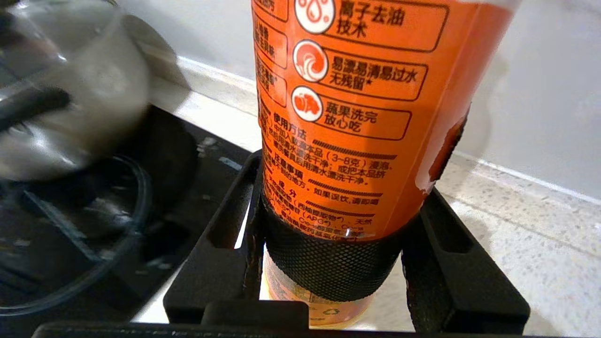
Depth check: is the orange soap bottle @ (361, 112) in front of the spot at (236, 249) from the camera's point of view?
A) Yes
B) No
A)
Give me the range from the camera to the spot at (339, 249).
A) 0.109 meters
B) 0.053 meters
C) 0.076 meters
C)
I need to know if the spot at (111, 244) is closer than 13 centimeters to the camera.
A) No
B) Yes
A)
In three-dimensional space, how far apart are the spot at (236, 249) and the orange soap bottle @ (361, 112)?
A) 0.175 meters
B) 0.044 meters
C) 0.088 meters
B)
